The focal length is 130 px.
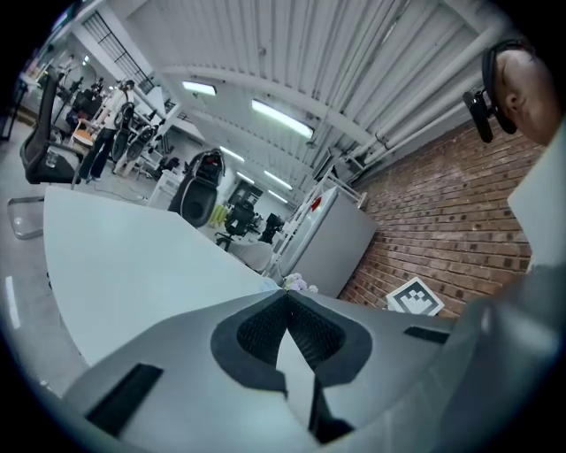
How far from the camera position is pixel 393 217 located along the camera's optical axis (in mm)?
1030

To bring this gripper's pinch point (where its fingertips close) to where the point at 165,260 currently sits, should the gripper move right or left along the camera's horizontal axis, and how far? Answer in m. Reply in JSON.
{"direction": "left", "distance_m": 0.328}

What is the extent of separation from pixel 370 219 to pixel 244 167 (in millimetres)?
4876

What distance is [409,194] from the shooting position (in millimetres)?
959

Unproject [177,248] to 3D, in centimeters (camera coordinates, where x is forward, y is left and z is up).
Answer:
(36.8, 35.6, -7.9)

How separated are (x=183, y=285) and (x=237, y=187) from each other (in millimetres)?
5295

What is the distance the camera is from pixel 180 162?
422.0cm

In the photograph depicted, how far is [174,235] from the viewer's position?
419 mm

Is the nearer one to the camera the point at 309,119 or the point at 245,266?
the point at 245,266

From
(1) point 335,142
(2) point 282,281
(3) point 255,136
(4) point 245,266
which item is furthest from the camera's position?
(3) point 255,136

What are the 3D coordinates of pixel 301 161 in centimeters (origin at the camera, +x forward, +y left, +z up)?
(355.6, -43.0, 176.5)

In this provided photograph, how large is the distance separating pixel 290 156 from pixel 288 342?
3926 mm

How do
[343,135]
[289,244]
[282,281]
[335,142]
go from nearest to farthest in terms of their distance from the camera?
[282,281] → [289,244] → [343,135] → [335,142]

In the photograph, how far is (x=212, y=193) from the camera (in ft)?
4.011

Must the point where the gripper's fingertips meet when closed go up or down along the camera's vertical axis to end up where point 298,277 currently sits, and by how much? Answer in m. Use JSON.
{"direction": "down", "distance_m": 0.182}

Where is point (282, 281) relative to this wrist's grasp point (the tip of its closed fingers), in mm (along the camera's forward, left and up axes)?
(904, 34, -403)

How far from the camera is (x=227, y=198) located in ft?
16.005

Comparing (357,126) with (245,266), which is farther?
(357,126)

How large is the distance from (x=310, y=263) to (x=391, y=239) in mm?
701

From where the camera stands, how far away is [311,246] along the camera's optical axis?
3.397ft

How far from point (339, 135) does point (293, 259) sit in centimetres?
230.3

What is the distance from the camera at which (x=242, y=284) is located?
1.453ft

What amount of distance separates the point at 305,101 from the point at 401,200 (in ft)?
6.236

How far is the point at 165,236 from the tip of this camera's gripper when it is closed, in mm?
495

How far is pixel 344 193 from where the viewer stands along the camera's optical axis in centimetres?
171.0

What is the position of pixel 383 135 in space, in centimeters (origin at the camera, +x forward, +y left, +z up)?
(119.8, -114.1, 103.7)

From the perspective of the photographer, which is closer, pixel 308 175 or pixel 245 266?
pixel 245 266
